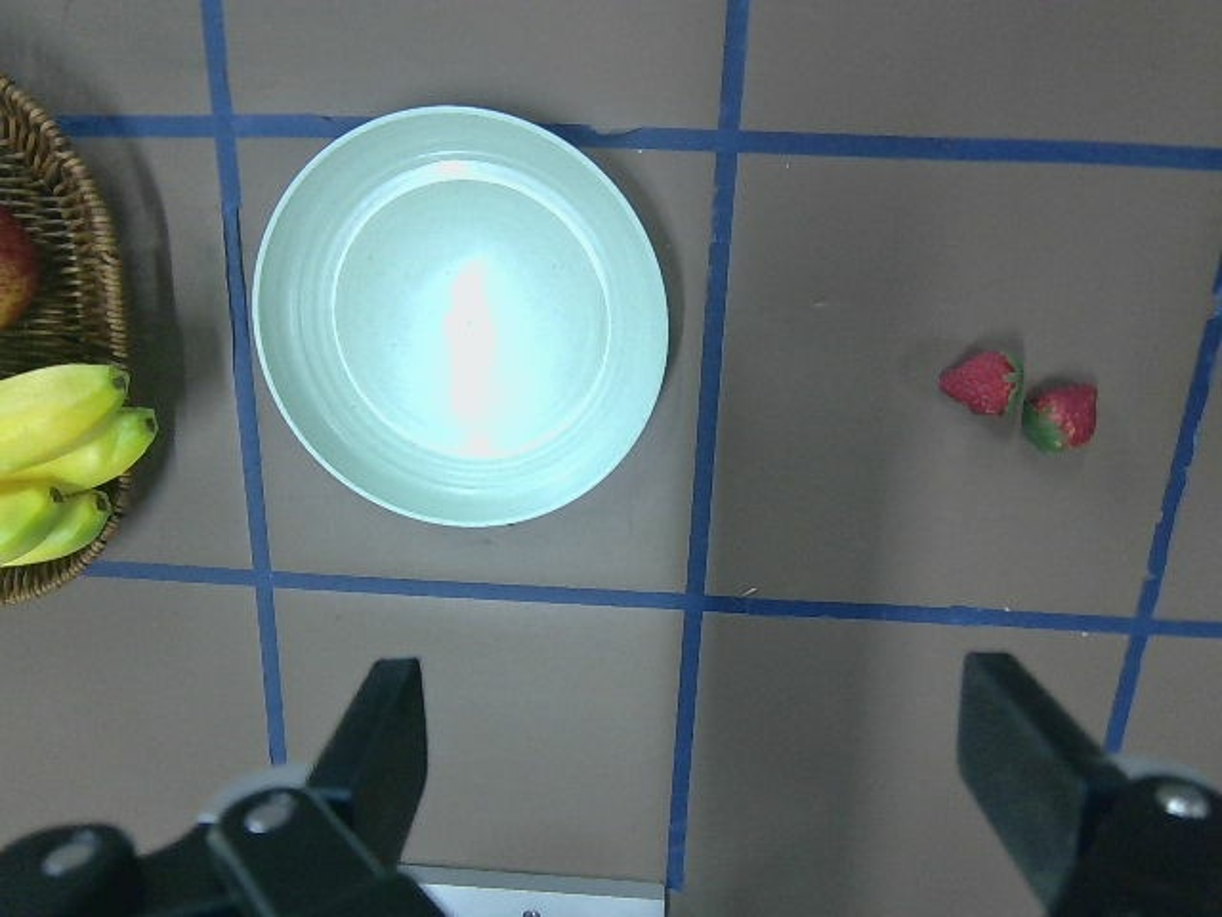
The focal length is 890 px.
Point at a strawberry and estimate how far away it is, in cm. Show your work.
Location: (986, 383)
Endpoints: (940, 383), (1022, 383)
Apparent span = 1022 - 940 = 82 px
Actual span ≈ 3.6 cm
Depth = focal length · actual span / apparent span = 890 · 3.6 / 82 = 39.1 cm
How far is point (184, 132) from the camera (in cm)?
42.2
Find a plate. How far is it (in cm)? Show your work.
Location: (461, 295)
Endpoints: (460, 107), (460, 524)
Apparent span = 524 - 107 = 417 px
Actual span ≈ 19.6 cm
Depth = focal length · actual span / apparent span = 890 · 19.6 / 417 = 41.8 cm
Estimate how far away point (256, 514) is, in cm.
48.0
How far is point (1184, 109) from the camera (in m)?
0.398
